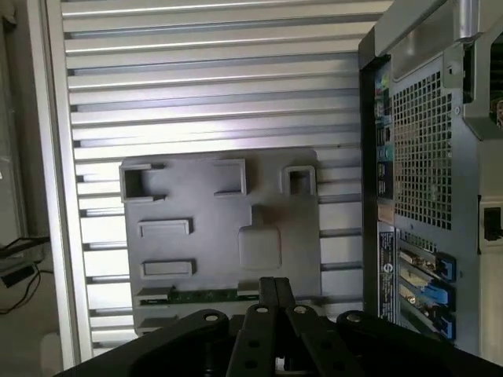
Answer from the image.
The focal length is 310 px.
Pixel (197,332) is 0.262 m above the table.
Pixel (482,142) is 0.170 m above the table.
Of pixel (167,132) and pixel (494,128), pixel (167,132) is lower.
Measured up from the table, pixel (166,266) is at 0.017 m.
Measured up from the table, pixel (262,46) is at 0.000 m.
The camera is 0.351 m above the table.
